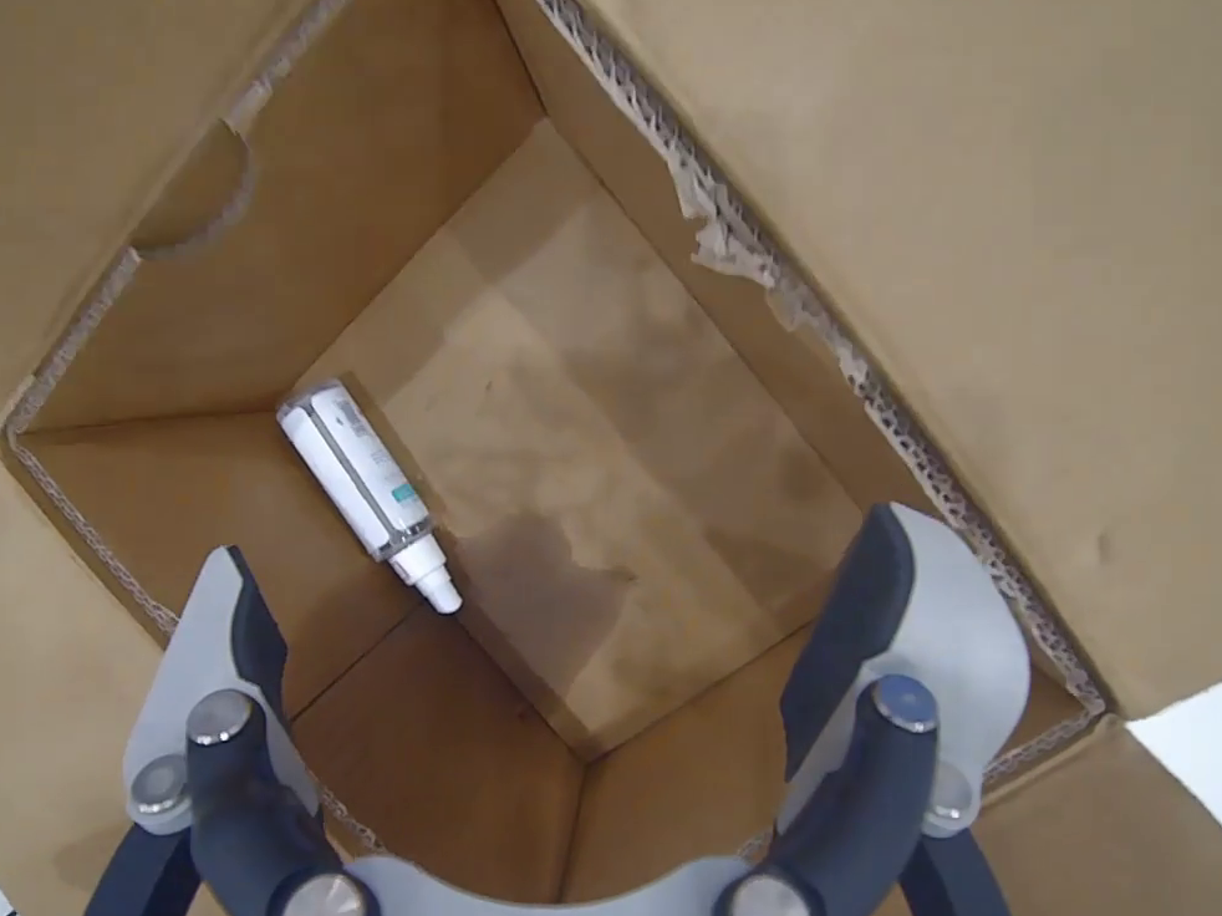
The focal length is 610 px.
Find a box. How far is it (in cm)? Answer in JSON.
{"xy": [176, 130], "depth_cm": 16.0}
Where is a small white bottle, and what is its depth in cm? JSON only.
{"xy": [325, 422], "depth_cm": 30.7}
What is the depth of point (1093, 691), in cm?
16.1
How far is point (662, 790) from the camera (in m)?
0.291
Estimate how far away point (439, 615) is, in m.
0.349
